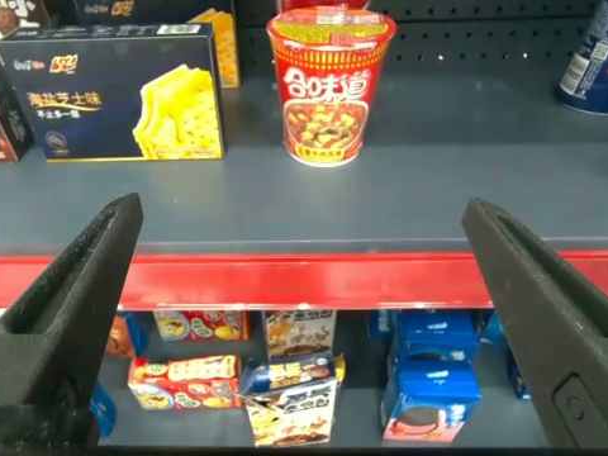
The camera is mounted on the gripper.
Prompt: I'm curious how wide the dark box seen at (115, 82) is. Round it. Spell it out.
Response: ten centimetres

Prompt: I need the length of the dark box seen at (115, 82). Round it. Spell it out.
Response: sixteen centimetres

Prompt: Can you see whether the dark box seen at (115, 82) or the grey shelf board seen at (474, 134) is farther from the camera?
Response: the grey shelf board

